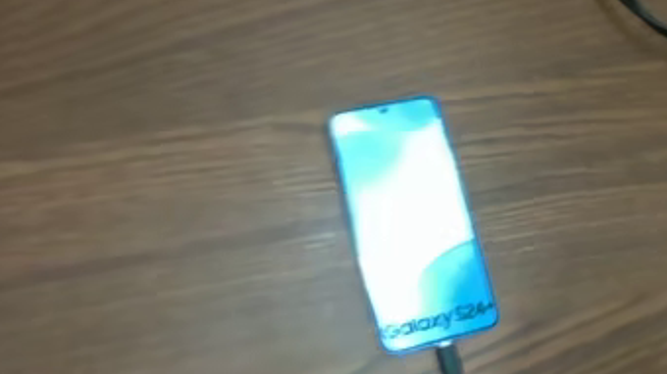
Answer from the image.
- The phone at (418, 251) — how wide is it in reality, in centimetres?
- Best guess: 7.6 cm.
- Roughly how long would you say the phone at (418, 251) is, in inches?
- Looks like 6.1 in.
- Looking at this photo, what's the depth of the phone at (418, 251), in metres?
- 0.401 m or so.
